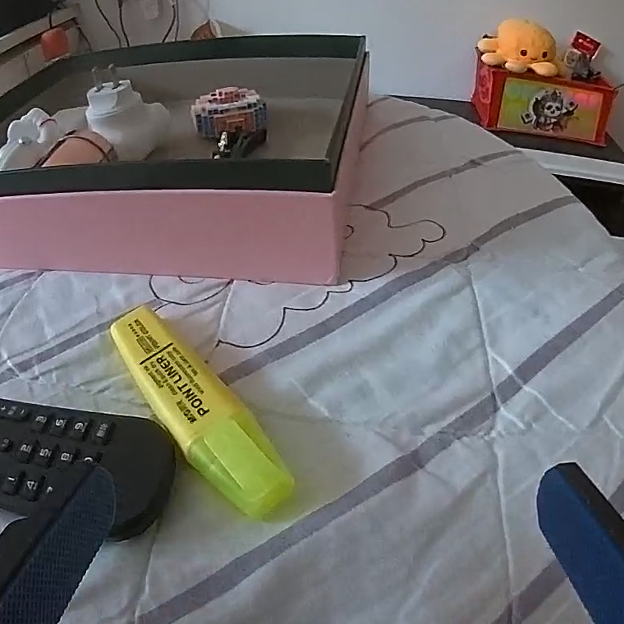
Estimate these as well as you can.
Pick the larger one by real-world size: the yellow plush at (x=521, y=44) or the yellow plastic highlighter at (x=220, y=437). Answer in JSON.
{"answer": "yellow plush"}
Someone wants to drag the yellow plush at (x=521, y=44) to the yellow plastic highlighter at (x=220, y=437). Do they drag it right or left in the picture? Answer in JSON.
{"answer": "left"}
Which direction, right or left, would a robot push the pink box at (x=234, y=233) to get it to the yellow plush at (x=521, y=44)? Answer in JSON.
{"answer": "right"}
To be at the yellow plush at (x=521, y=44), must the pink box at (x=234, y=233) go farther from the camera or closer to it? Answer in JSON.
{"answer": "farther"}
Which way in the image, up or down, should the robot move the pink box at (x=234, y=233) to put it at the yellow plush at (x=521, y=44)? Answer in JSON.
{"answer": "up"}
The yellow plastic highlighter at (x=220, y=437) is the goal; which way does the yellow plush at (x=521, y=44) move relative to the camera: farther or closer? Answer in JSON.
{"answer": "closer"}
